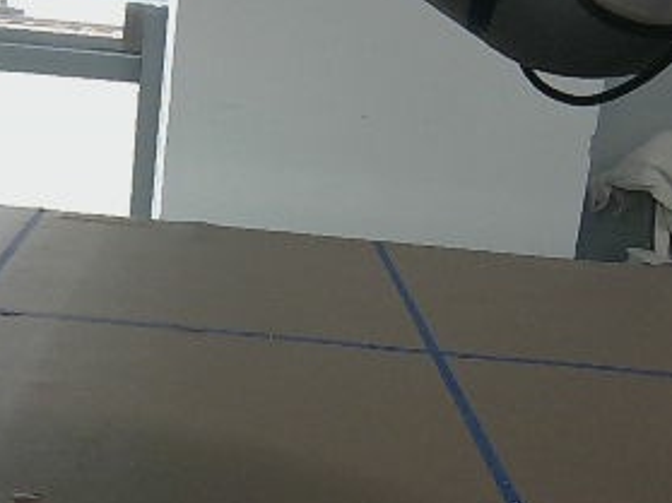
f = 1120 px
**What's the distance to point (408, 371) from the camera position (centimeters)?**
90.9 centimeters

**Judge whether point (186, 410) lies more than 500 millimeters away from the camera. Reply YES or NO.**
YES

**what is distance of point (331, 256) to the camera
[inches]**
49.1 inches

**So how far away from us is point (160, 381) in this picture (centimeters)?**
81.5 centimeters

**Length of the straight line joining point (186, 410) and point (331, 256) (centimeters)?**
50.0 centimeters

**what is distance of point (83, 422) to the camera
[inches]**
28.5 inches

